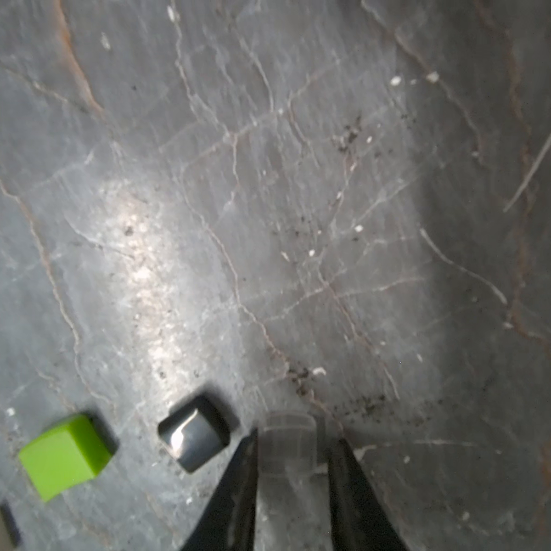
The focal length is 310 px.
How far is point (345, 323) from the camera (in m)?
0.09
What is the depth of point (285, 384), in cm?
9.4
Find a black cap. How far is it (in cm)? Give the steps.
Pixel: (195, 436)
Edges: (169, 453), (219, 414)
Span in pixels = sqrt((219 - 169)^2 + (453 - 414)^2) = 63 px
Actual span: about 1.8 cm
Depth = focal length * actual span / span in pixels = 310 * 1.8 / 63 = 8.9 cm
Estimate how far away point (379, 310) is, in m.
0.09
